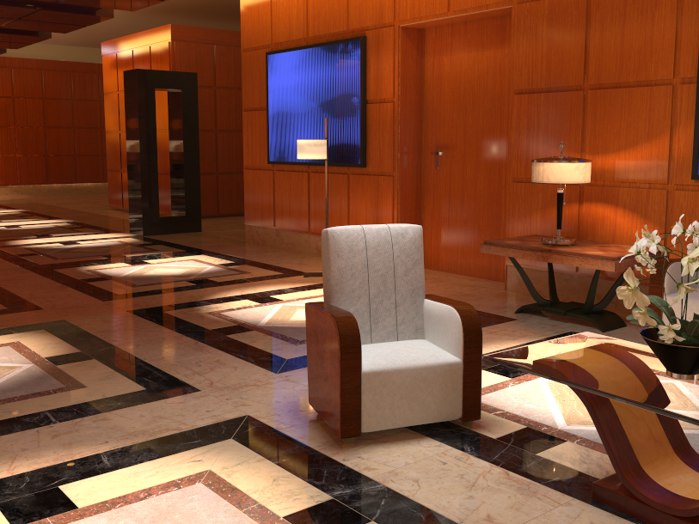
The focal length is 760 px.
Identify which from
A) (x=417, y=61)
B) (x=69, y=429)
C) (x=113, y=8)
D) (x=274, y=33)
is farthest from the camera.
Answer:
(x=113, y=8)

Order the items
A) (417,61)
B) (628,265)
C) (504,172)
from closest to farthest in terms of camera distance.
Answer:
(628,265)
(504,172)
(417,61)

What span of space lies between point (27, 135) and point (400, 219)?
648 inches

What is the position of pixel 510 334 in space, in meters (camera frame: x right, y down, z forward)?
(1.18, 0.53, 5.59)

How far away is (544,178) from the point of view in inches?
227

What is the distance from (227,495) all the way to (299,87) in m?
7.08

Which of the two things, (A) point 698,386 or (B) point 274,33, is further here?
(B) point 274,33

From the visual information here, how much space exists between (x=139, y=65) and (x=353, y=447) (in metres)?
12.7

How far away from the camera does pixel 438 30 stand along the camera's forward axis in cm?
808

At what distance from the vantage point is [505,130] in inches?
295

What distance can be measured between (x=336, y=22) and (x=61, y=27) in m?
5.92

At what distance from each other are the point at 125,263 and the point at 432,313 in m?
5.94

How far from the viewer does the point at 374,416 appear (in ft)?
11.6

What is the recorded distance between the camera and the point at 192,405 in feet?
13.5

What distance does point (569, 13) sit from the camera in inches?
251

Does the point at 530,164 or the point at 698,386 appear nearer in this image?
the point at 698,386

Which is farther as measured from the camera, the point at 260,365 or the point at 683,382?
the point at 260,365

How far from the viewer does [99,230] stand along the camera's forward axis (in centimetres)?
1244

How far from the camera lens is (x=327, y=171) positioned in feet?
25.8

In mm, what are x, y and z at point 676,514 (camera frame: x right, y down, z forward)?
(1163, 901, 2699)

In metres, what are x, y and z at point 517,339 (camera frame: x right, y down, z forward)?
(1.20, 0.56, 5.44)

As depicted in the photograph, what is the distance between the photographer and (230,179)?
14671mm

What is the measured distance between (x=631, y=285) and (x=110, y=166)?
49.4 ft
